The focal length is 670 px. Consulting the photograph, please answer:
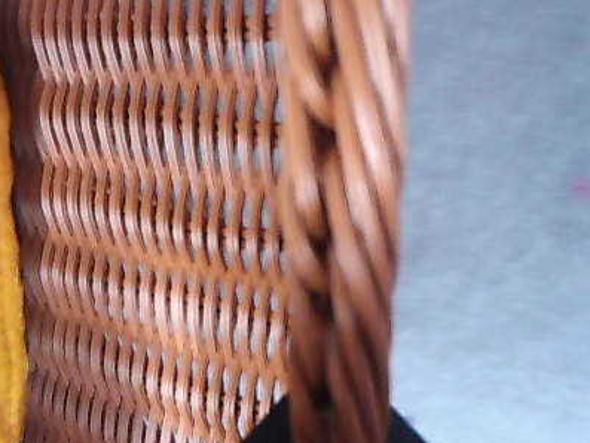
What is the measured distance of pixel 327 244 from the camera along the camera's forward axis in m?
0.090

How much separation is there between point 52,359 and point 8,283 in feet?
0.086

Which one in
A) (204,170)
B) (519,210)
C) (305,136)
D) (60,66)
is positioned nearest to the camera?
(305,136)

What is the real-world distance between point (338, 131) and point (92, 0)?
0.415 feet

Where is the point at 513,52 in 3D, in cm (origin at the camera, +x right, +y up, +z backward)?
(9.3, 7.2, -28.7)

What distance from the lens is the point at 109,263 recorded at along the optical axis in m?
0.194

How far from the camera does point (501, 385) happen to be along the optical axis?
0.304 metres

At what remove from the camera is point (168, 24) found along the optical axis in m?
0.178

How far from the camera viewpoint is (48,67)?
7.81 inches

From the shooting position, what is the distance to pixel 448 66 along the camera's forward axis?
0.294 m

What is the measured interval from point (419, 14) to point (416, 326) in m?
0.140

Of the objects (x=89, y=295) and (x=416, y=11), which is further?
(x=416, y=11)

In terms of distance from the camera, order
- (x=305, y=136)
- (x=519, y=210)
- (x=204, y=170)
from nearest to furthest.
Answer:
(x=305, y=136), (x=204, y=170), (x=519, y=210)

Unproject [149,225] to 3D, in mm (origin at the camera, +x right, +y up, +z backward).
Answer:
(-39, -1, -185)

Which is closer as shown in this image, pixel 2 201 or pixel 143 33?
pixel 143 33

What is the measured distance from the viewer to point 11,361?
0.209 metres

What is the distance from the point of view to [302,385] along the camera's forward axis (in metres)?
0.093

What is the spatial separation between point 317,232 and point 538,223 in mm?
228

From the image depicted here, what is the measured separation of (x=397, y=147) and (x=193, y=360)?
11.5cm

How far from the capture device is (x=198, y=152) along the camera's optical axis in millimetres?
176

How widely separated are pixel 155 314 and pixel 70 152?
5.2 cm

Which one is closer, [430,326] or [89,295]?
[89,295]

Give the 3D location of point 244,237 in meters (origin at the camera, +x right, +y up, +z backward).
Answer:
(-0.013, -0.004, -0.172)
